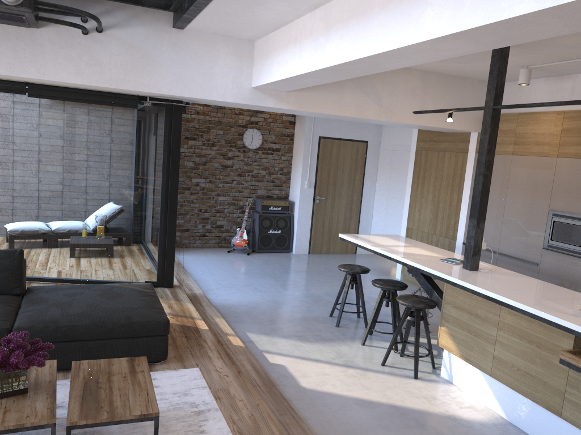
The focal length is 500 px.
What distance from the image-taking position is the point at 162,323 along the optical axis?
11.8 ft

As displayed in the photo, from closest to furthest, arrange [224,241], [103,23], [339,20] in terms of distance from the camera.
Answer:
[339,20]
[103,23]
[224,241]

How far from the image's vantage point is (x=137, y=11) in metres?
4.55

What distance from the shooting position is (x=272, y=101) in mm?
5177

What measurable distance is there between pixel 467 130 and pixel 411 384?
343 cm

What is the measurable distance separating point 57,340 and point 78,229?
2.33m

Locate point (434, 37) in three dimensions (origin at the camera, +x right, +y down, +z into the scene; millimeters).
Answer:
(705, -917, 2456)

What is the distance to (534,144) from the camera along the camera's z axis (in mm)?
5539

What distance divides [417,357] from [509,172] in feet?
9.05

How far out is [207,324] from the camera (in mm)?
4858

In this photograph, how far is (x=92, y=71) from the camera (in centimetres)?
449

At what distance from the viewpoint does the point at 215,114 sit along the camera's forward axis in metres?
8.56

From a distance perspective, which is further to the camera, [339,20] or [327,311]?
[327,311]

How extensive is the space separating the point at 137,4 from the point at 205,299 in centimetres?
305

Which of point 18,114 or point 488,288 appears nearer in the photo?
point 488,288

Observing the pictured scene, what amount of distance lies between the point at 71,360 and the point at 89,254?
2.29 meters

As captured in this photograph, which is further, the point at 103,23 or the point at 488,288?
the point at 103,23

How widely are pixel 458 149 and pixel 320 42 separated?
363cm

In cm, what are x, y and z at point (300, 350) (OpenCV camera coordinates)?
(9, 117, 466)

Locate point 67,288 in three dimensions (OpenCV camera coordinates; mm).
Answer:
(-1795, 512, 4056)

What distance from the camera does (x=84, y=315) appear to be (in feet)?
11.5

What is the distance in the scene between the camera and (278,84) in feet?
15.4

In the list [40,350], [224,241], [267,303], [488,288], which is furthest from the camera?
[224,241]
